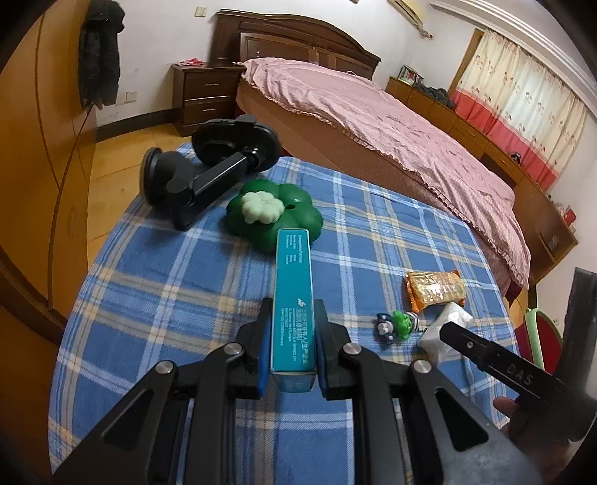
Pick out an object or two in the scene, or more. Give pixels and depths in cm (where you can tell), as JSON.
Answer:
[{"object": "slim teal carton", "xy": [293, 298], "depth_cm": 10.4}, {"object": "blue plaid tablecloth", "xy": [156, 268], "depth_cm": 16.9}, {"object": "black suction-cup phone mount", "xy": [208, 163]}]

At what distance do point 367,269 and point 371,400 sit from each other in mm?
189

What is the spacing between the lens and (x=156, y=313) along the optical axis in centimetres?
14.6

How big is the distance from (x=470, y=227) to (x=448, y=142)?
1.240 m

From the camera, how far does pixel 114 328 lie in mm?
126

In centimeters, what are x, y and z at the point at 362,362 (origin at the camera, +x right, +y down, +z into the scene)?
(2.2, 3.9, 6.8)

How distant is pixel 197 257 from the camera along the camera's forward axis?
18.8cm

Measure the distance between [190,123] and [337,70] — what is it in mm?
1614

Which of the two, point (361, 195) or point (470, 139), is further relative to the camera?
point (470, 139)

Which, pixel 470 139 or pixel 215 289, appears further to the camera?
pixel 470 139

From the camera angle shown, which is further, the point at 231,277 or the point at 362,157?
the point at 362,157

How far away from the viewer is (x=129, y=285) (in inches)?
5.97

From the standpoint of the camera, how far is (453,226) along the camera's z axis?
35.8 cm

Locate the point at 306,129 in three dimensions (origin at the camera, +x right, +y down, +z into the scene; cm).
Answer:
(5.2, -56.9, 101.1)

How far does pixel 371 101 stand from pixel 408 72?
2164mm

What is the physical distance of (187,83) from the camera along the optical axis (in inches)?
41.53

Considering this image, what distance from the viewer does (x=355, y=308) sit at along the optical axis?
0.645 ft

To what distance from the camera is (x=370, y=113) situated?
3.596 feet
